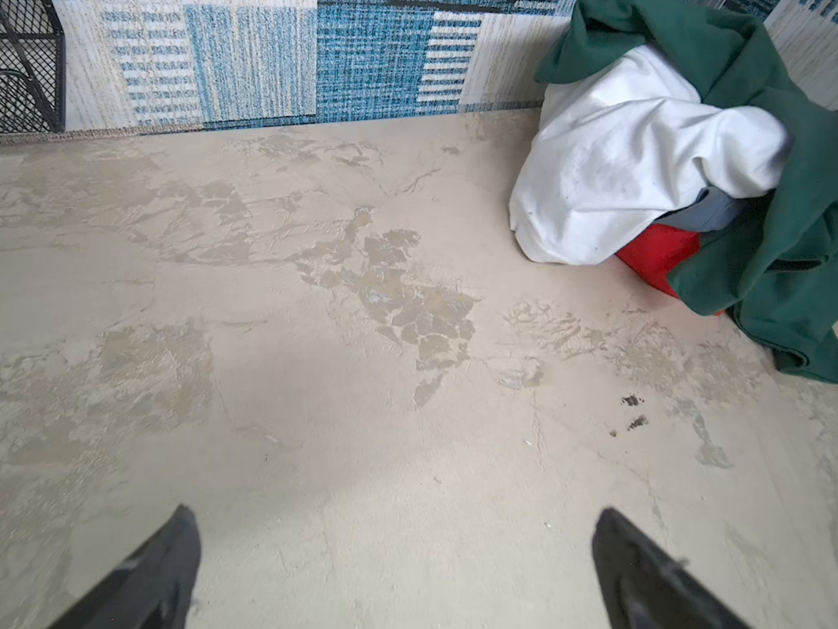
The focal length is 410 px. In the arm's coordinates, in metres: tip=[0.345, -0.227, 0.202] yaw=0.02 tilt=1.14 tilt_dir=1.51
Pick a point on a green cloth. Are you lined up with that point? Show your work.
Green cloth: at (799, 257)
Going straight down, the gripper lands at: (334, 594)
Offset right in the image ≈ 0.352 m
Offset up in the image ≈ 0.206 m
Image right, in the arm's axes = (cos(yaw), sin(yaw)) = (cos(0.02), sin(0.02)) = (1.000, 0.020)
Image up, in the arm's axes = (-sin(yaw), cos(yaw)) = (-0.020, 1.000)
Move = offset right · image right + offset up · image up = 0.352 · (1.000, 0.020) + 0.206 · (-0.020, 1.000) = (0.348, 0.213) m
New position = tip + move = (0.345, -0.227) + (0.348, 0.213) = (0.693, -0.014) m
Distance to move = √(0.348² + 0.213²) = 0.408 m
Lined up (within 0.02 m)? 0.408 ≥ 0.02, so no
